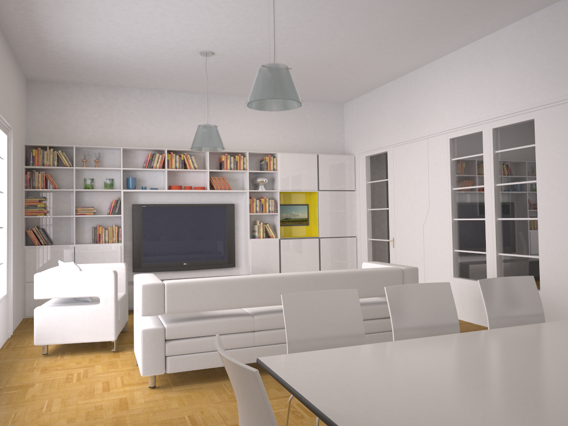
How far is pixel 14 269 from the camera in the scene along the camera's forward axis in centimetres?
623

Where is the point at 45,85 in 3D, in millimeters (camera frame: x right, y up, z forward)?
(-3637, 1786, 7507)

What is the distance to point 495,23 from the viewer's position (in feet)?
18.1

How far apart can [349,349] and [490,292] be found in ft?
4.47

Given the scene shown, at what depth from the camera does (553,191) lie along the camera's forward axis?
16.6 feet

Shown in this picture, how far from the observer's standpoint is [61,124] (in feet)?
24.8

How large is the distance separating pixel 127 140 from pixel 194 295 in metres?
4.63

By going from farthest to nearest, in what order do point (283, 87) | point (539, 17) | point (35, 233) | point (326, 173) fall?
point (326, 173) → point (35, 233) → point (539, 17) → point (283, 87)

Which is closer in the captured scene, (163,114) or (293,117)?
(163,114)

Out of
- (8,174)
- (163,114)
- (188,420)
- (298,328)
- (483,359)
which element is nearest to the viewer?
(483,359)

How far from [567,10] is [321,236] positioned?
4.99 metres

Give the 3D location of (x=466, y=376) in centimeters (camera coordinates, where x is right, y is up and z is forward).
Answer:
(71, -67, 190)

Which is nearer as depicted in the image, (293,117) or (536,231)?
(536,231)

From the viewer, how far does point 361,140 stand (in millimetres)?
8705

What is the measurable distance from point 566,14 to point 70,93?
671 cm

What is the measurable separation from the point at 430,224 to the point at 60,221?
215 inches

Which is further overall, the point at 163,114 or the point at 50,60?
the point at 163,114

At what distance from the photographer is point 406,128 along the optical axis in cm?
745

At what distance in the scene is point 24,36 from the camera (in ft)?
18.7

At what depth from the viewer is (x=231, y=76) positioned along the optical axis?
7.39m

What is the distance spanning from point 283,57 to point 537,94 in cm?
312

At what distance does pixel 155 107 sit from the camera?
26.5ft

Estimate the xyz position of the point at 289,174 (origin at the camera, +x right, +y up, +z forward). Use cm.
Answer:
(9, 49, 846)
